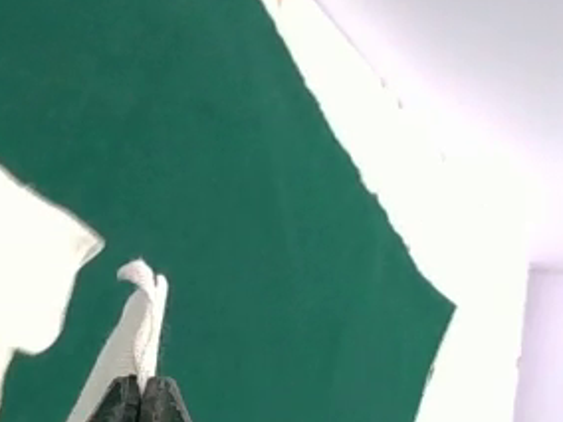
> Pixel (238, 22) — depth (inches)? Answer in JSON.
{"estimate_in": 13.8}
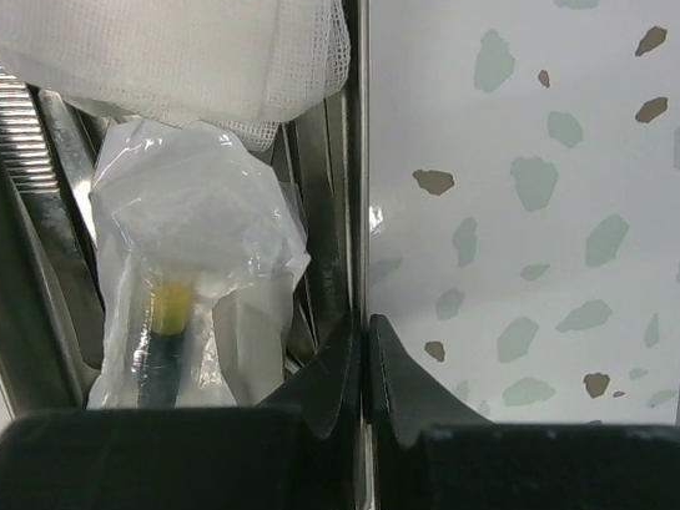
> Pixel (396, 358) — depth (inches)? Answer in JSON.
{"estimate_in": 4.1}
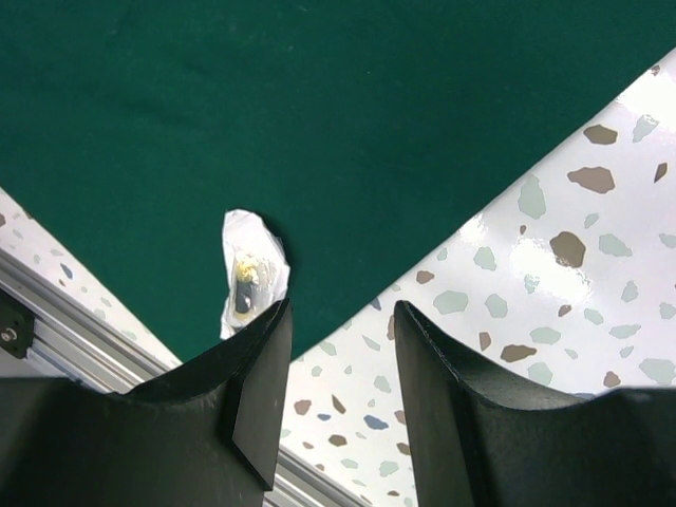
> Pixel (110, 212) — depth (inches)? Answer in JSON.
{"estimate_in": 12.2}
